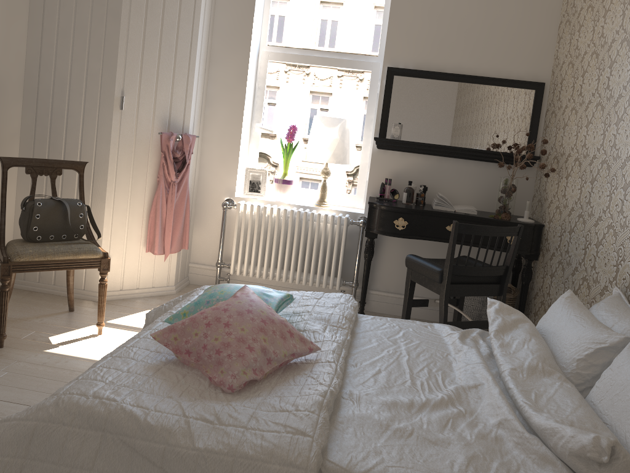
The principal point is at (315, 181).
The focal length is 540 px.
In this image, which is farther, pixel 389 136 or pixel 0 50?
pixel 389 136

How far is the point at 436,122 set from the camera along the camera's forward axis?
376 cm

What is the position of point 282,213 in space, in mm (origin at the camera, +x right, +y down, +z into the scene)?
(-227, 222, 3813)

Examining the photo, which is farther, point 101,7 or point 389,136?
point 389,136

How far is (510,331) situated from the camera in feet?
6.68

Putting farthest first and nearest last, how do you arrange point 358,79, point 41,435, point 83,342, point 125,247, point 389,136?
1. point 358,79
2. point 389,136
3. point 125,247
4. point 83,342
5. point 41,435

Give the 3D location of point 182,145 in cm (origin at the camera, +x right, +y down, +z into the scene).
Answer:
(-89, -25, 364)

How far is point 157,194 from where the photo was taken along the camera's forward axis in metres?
3.54

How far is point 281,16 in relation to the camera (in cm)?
413

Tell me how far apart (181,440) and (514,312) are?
1.42 metres

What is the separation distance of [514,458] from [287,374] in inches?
24.8

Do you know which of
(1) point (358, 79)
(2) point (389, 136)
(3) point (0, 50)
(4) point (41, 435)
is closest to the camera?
(4) point (41, 435)

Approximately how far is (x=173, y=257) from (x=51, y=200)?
3.48ft

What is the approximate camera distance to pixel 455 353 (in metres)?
1.95

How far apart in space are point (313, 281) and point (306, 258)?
0.18 metres

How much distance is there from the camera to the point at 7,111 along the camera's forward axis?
10.9ft

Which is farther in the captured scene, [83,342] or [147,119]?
[147,119]

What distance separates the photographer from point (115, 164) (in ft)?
11.2

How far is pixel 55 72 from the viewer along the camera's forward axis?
3399mm

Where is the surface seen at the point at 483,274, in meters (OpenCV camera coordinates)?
(0.89, 0.49, 2.88)

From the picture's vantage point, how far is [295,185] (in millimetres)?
4173

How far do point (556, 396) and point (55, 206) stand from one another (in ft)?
8.17

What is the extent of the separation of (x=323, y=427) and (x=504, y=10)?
3193mm
